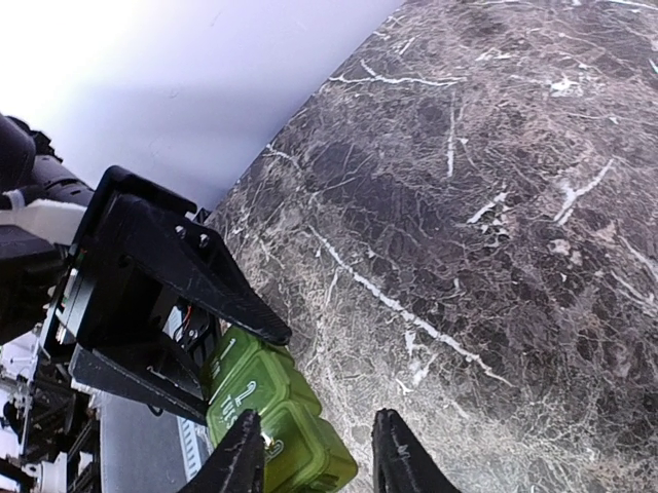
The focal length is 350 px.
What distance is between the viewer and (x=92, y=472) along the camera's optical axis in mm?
544

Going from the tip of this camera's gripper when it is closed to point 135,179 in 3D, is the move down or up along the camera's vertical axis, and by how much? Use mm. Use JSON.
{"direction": "up", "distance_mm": 82}

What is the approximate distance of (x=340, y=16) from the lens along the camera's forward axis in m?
0.534

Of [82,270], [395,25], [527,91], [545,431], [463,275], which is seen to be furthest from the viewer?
[395,25]

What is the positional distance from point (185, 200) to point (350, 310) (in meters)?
0.185

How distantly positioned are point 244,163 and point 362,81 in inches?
11.04

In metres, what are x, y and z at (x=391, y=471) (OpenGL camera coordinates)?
(0.018, -0.055, -0.073)

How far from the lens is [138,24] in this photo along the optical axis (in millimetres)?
448

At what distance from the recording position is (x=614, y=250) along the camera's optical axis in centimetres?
17.3

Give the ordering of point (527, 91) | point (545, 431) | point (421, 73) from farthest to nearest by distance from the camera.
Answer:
point (421, 73) → point (527, 91) → point (545, 431)

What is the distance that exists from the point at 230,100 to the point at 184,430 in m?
0.530

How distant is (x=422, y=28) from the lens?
43.8 cm

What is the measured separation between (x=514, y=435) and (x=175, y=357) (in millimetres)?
202

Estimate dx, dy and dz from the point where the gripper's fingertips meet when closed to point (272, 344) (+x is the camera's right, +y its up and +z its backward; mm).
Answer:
(-19, 14, -41)

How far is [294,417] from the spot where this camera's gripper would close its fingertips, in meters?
0.008

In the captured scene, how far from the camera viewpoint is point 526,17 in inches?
11.90

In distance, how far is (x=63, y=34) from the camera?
0.404 m

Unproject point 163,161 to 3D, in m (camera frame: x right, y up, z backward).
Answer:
(-0.289, 0.159, -0.600)

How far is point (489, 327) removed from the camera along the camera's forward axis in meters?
0.217

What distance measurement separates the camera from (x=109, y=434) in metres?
0.570

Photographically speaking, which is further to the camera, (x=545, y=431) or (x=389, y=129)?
(x=389, y=129)

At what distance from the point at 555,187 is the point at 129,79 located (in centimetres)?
62.3

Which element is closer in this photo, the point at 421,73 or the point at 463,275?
the point at 463,275

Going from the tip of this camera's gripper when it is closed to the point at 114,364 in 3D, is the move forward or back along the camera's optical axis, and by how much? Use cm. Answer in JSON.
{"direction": "forward", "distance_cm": 3.1}

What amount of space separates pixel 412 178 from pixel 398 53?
0.246 m

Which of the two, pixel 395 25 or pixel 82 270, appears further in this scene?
pixel 395 25

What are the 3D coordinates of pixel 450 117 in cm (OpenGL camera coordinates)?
(13.4, 13.2, -32.6)
